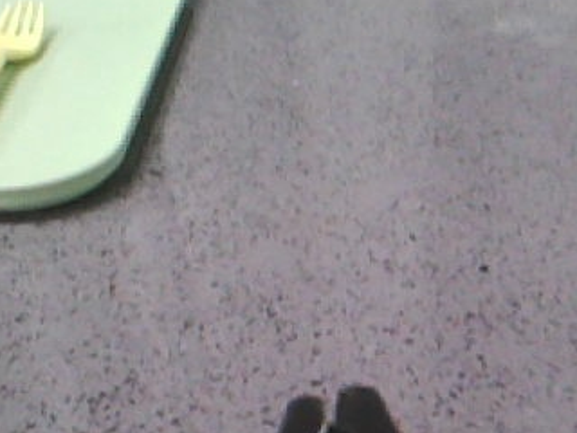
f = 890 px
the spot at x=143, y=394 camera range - 22.5cm
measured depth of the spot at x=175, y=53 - 42.1cm
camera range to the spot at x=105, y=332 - 24.6cm
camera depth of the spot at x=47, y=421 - 21.8cm
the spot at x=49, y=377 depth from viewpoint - 23.1cm
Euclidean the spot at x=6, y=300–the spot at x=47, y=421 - 5.3cm
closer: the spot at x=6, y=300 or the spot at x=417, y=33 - The spot at x=6, y=300
